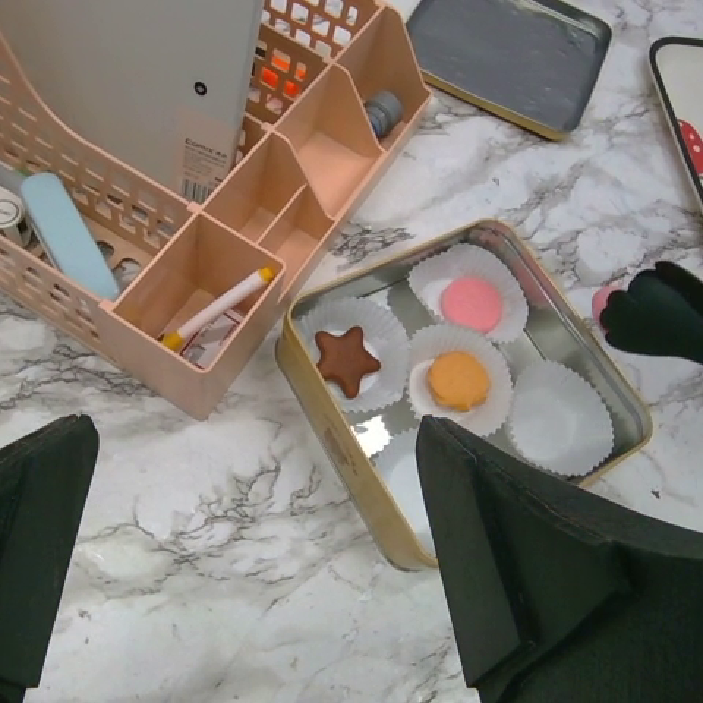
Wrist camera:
The gold tin at [557, 336] is, relative to the gripper in this image, on the right.
The brown star sits, compared with the pink round cookie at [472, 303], to the left in the photo.
